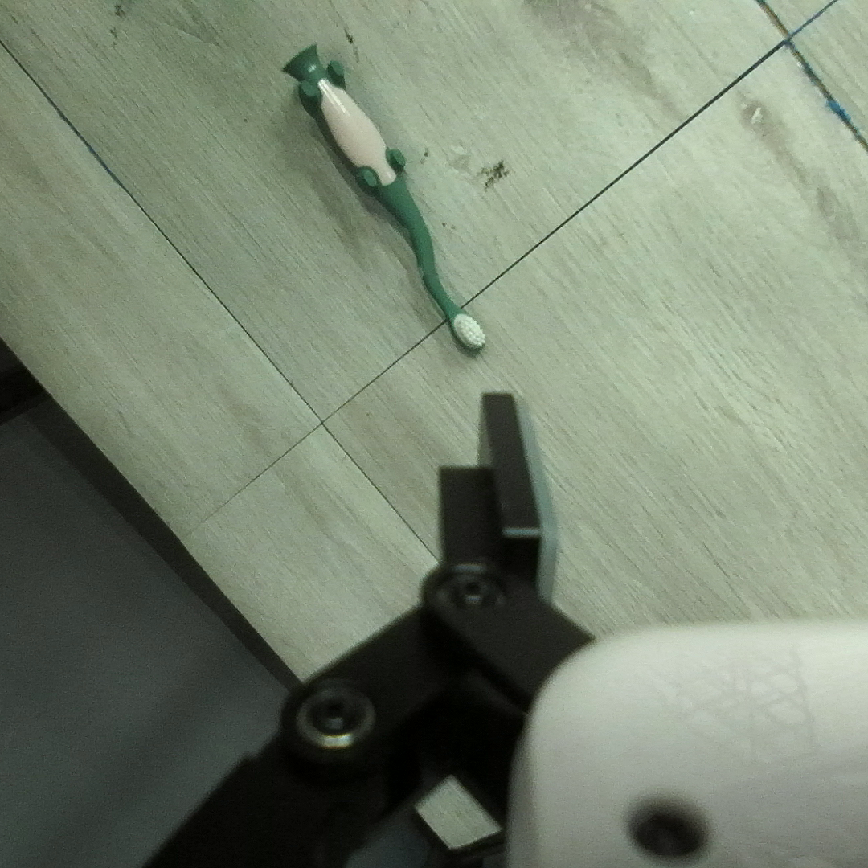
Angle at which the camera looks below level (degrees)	59
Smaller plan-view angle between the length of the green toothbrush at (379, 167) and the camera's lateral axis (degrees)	57
